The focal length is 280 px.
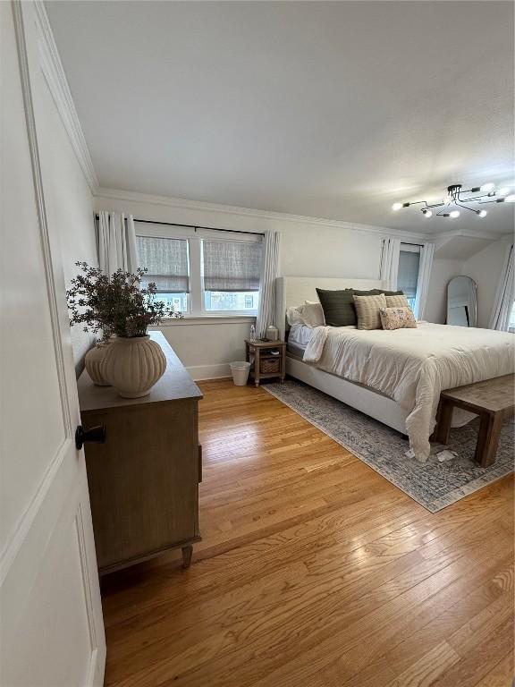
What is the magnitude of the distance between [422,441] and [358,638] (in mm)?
1355

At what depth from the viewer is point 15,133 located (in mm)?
482

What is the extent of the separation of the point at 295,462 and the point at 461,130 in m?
2.53

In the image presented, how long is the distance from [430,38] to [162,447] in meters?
2.04

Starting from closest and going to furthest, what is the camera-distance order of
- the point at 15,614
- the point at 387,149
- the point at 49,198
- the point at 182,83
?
the point at 15,614 < the point at 49,198 < the point at 182,83 < the point at 387,149

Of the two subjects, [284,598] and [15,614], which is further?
[284,598]

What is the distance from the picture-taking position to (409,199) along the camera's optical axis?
3162 mm

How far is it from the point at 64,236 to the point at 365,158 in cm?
222

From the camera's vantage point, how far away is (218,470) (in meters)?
1.96

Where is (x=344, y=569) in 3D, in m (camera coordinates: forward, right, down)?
(1.29, 0.41, 1.05)

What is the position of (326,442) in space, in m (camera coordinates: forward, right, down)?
(2.32, 0.58, 0.83)

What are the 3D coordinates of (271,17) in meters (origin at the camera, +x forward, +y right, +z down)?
(1.09, 0.05, -1.28)

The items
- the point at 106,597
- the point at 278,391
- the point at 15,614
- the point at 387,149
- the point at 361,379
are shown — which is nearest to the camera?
the point at 15,614

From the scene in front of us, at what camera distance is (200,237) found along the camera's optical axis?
11.3 ft

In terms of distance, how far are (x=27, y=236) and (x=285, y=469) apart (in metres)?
1.93

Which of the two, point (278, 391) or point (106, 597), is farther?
point (278, 391)

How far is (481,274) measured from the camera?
543 centimetres

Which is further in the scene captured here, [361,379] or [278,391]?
[278,391]

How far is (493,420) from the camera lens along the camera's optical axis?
189cm

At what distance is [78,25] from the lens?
113 centimetres

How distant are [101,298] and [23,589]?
805mm

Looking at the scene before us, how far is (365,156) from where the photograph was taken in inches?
86.1

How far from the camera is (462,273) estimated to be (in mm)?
5648
